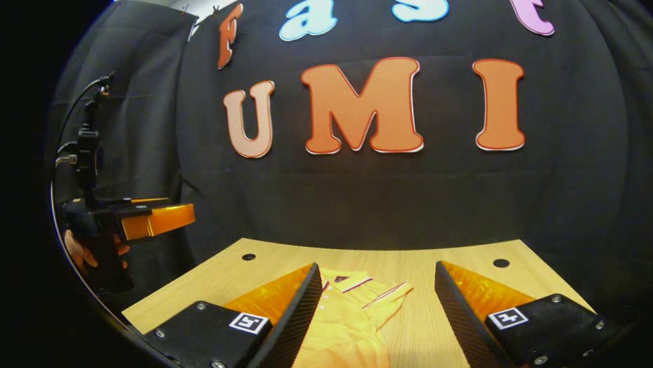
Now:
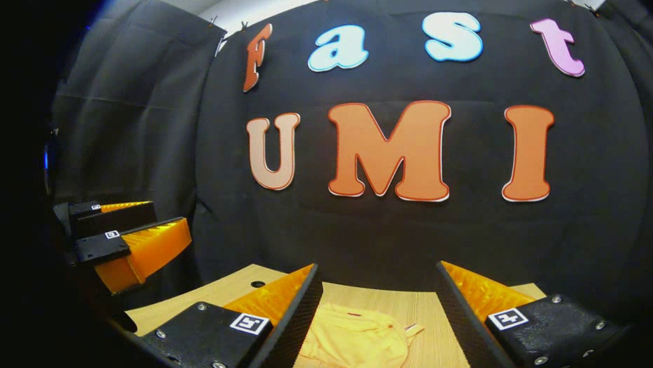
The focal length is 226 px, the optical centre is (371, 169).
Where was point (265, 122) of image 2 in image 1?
[241, 93]
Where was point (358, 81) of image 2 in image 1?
[329, 46]
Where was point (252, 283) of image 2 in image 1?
[243, 257]
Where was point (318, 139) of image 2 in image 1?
[292, 103]
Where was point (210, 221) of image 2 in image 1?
[197, 200]
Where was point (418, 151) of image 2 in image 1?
[390, 104]
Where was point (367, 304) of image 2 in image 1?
[354, 264]
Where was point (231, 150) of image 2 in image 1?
[210, 126]
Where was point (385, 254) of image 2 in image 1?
[368, 210]
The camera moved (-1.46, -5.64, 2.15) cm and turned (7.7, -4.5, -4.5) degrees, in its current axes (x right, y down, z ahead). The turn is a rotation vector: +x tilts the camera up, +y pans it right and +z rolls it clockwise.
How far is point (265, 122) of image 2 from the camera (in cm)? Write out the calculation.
Match in image 1: (241, 93)
Lens distortion: too large to triangulate
Estimated depth ~ 72.2 cm
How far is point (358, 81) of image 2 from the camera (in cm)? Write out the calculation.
Match in image 1: (329, 46)
Lens distortion: too large to triangulate
Estimated depth ~ 63.2 cm
